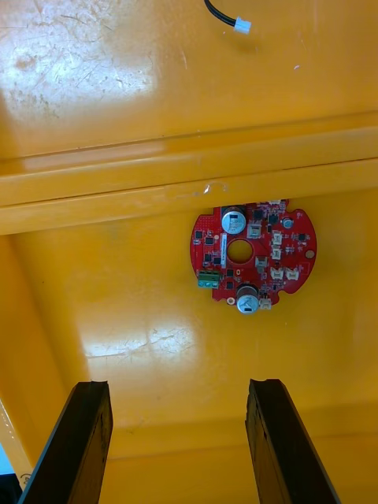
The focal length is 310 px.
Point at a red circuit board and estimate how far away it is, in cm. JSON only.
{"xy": [298, 247], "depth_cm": 22.2}
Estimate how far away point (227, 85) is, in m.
0.198
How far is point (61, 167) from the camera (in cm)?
15.7
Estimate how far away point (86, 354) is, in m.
0.276
